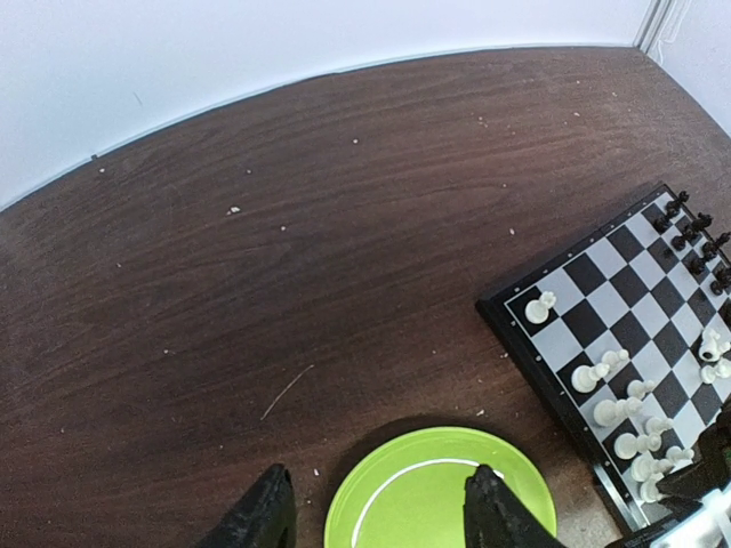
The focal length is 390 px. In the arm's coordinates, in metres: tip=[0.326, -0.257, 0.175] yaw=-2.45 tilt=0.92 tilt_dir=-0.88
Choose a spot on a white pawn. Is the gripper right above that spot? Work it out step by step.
White pawn: at (539, 307)
Where the gripper would land: (378, 480)
Error right in the picture ≈ 0.118 m
Error up in the picture ≈ 0.116 m
Picture right, in the arm's axes = (cos(yaw), sin(yaw)) = (cos(-2.45), sin(-2.45)) = (-0.770, -0.638)
Picture up, in the arm's axes = (-sin(yaw), cos(yaw)) = (0.638, -0.770)
Move = error right × picture right + error up × picture up = 0.118 × (-0.770, -0.638) + 0.116 × (0.638, -0.770) = (-0.017, -0.165) m
New position = tip + move = (0.326, -0.257) + (-0.017, -0.165) = (0.309, -0.422) m
Length of the move = √((-0.017)² + (-0.165)²) = 0.166 m
Lined up (within 0.02 m)? 0.166 ≥ 0.02, so no
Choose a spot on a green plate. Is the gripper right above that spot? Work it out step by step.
Green plate: at (400, 499)
Where the gripper would land: (378, 480)
Error right in the picture ≈ 0.014 m
Error up in the picture ≈ -0.013 m
Picture right, in the arm's axes = (cos(yaw), sin(yaw)) = (cos(-2.45), sin(-2.45)) = (-0.770, -0.638)
Picture up, in the arm's axes = (-sin(yaw), cos(yaw)) = (0.638, -0.770)
Move = error right × picture right + error up × picture up = 0.014 × (-0.770, -0.638) + (-0.013) × (0.638, -0.770) = (-0.019, 0.001) m
New position = tip + move = (0.326, -0.257) + (-0.019, 0.001) = (0.307, -0.256) m
Length of the move = √((-0.019)² + 0.001²) = 0.019 m
Lined up (within 0.02 m)? 0.019 < 0.02, so yes
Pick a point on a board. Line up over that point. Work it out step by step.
Board: at (628, 293)
Where the gripper would land: (378, 480)
Error right in the picture ≈ 0.211 m
Error up in the picture ≈ 0.131 m
Picture right, in the arm's axes = (cos(yaw), sin(yaw)) = (cos(-2.45), sin(-2.45)) = (-0.770, -0.638)
Picture up, in the arm's axes = (-sin(yaw), cos(yaw)) = (0.638, -0.770)
Move = error right × picture right + error up × picture up = 0.211 × (-0.770, -0.638) + 0.131 × (0.638, -0.770) = (-0.079, -0.235) m
New position = tip + move = (0.326, -0.257) + (-0.079, -0.235) = (0.247, -0.492) m
Length of the move = √((-0.079)² + (-0.235)²) = 0.248 m
Lined up to begin with (within 0.02 m)? 0.248 ≥ 0.02, so no
